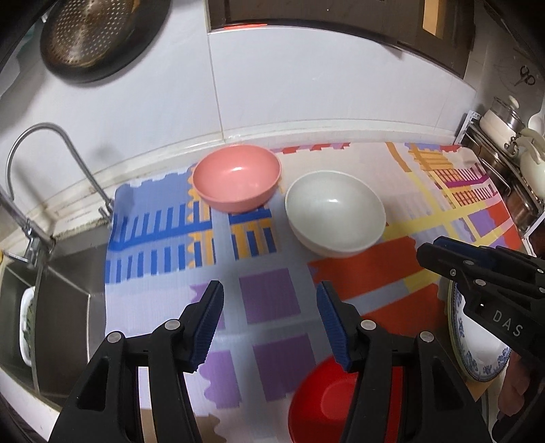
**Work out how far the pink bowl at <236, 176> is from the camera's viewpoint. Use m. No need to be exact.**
0.33 m

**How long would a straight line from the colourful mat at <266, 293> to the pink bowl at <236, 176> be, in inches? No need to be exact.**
7 in

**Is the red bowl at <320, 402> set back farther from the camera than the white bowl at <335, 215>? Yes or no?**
no

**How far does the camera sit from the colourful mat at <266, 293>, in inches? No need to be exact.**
9 in

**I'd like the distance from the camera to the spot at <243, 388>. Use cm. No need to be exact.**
17 cm

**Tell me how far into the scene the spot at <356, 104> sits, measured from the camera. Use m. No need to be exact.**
0.34 m

